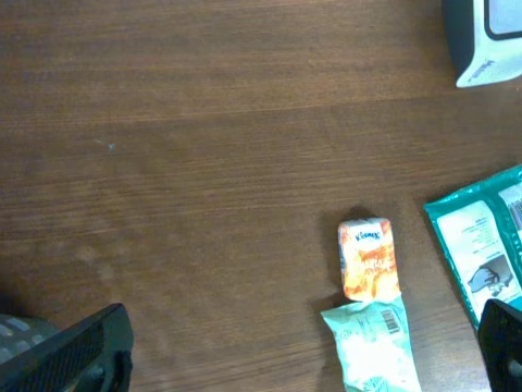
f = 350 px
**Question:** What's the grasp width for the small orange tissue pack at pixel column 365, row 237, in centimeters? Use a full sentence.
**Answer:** The breadth of the small orange tissue pack at pixel column 365, row 237 is about 5.3 centimeters.

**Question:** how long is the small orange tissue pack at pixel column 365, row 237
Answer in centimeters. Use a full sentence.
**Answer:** The true length of the small orange tissue pack at pixel column 365, row 237, not its pixel size, is 7.8 centimeters.

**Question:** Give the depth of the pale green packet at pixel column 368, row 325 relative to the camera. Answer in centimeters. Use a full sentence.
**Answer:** From the lens, the pale green packet at pixel column 368, row 325 is about 33.5 centimeters away.

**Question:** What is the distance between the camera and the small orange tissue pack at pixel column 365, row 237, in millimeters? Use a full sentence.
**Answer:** The camera sees the small orange tissue pack at pixel column 365, row 237 at a depth of 348 millimeters.

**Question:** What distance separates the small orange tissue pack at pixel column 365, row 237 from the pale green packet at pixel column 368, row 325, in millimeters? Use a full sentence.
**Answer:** As the crow flies, the small orange tissue pack at pixel column 365, row 237 to the pale green packet at pixel column 368, row 325 is 82 millimeters.

